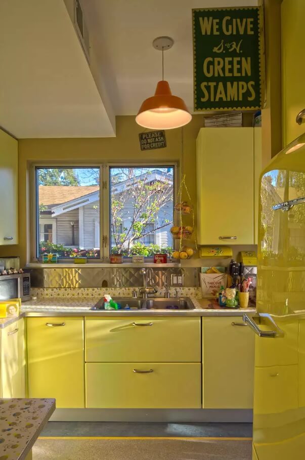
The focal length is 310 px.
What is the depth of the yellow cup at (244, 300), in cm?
253.7
